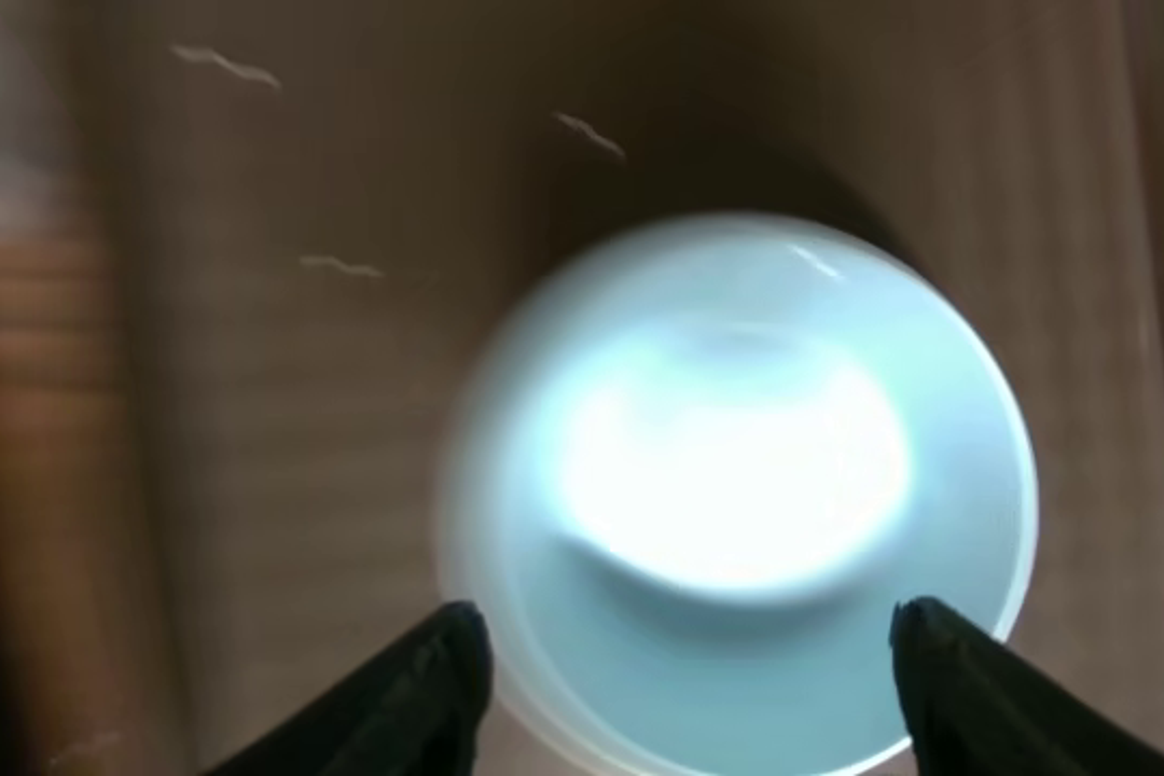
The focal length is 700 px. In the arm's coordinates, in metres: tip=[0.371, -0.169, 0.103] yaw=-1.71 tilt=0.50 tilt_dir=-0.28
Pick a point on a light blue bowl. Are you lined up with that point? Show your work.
Light blue bowl: pixel (738, 470)
Spot straight below the gripper: (652, 520)
Error right in the image ~ 0.024 m
Error up in the image ~ 0.015 m
Image right, in the arm's axes = (cos(yaw), sin(yaw)) = (cos(-1.71), sin(-1.71)) = (-0.139, -0.990)
Image up, in the arm's axes = (-sin(yaw), cos(yaw)) = (0.990, -0.139)
Move = error right * image right + error up * image up = 0.024 * (-0.139, -0.990) + 0.015 * (0.990, -0.139) = (0.012, -0.026) m
New position = tip + move = (0.371, -0.169) + (0.012, -0.026) = (0.383, -0.195) m
Distance to move = sqrt(0.012**2 + (-0.026)**2) = 0.029 m
Lined up (within 0.02 m)? 0.029 >= 0.02, so no
